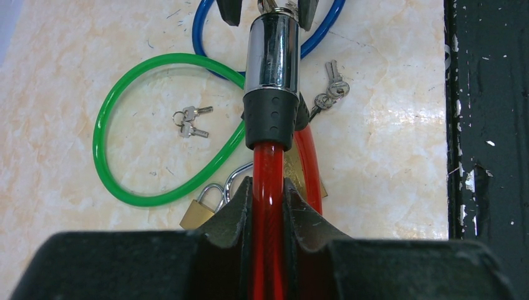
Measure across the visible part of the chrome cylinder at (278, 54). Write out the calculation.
True size: about 2.3 cm
Opposite edges: (248, 51), (299, 56)
Size in the image = sqrt((299 - 248)^2 + (56 - 51)^2) = 51 px
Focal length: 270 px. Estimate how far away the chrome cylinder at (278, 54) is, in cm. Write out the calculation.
Depth = focal length * true size / size in the image = 270 * 2.3 / 51 = 12.2 cm
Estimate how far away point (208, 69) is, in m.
0.316
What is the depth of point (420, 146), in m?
0.243
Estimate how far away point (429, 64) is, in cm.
25.6
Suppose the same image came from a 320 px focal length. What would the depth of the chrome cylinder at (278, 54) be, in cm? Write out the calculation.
Depth = focal length * true size / size in the image = 320 * 2.3 / 51 = 14.4 cm
